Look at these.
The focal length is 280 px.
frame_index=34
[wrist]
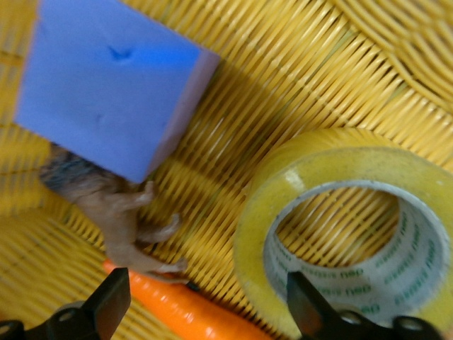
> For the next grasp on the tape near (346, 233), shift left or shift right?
right
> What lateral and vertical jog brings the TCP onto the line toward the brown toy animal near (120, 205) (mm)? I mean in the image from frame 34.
52 left and 39 up
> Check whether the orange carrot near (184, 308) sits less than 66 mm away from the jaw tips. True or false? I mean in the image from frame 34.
true
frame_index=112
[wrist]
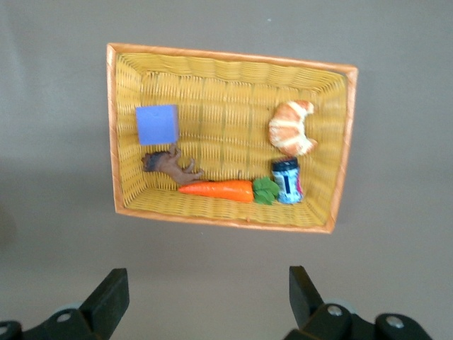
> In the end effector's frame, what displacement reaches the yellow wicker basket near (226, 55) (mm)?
11 right, 205 up and 279 forward
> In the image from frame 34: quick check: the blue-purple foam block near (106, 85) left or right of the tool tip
left
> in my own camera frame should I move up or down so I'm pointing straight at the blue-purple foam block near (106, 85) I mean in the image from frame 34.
up
